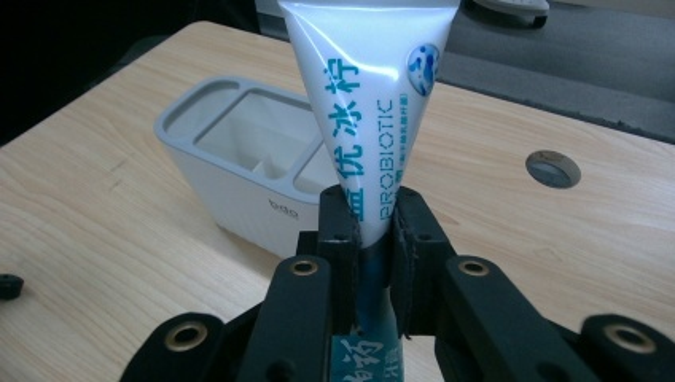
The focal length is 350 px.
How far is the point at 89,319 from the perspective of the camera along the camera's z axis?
270mm

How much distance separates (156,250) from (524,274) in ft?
1.016

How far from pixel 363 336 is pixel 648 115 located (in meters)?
1.572

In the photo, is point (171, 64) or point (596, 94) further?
point (596, 94)

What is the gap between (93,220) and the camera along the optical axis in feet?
1.072

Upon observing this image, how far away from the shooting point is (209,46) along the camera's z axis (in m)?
0.504

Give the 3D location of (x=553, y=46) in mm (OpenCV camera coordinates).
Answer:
(926, -617, 1470)

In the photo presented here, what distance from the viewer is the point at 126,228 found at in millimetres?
319

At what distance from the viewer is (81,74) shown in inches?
51.63

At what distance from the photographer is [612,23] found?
1.562m

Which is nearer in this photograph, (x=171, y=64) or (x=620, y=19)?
(x=171, y=64)

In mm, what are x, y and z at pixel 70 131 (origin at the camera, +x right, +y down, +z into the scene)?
(-315, -70, 406)

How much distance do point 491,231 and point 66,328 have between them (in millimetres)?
353

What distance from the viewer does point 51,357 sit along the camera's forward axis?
25.5 cm

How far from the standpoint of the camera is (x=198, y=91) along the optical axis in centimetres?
25.7

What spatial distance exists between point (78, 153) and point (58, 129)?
6.0cm

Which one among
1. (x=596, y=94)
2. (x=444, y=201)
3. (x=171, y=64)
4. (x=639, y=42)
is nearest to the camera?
(x=444, y=201)

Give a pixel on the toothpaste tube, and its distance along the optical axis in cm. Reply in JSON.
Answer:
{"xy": [362, 96], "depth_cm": 7.5}
